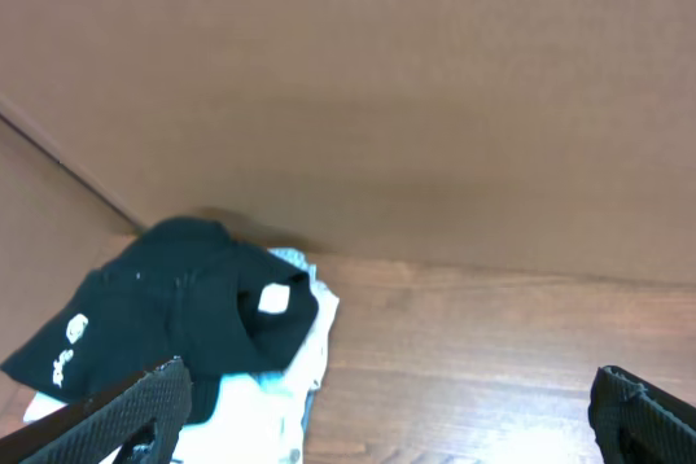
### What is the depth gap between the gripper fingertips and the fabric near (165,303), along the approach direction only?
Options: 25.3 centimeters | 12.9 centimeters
25.3 centimeters

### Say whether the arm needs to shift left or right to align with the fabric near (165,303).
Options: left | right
left

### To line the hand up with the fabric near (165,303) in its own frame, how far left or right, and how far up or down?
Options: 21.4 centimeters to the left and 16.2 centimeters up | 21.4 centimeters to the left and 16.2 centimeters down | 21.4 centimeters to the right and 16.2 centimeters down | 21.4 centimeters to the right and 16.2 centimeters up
21.4 centimeters to the left and 16.2 centimeters down

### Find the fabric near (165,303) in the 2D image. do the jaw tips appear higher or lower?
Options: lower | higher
lower

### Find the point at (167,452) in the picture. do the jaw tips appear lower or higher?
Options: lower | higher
higher

